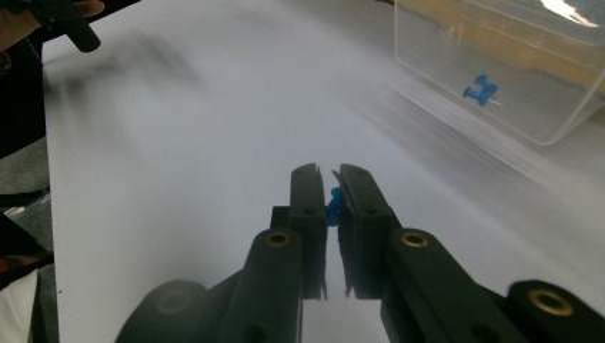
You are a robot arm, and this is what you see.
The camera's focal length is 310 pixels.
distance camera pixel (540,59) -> 0.20 metres
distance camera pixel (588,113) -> 0.19 metres
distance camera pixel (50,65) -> 0.38 metres
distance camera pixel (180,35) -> 0.36 metres
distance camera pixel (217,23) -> 0.36 metres
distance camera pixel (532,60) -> 0.21 metres
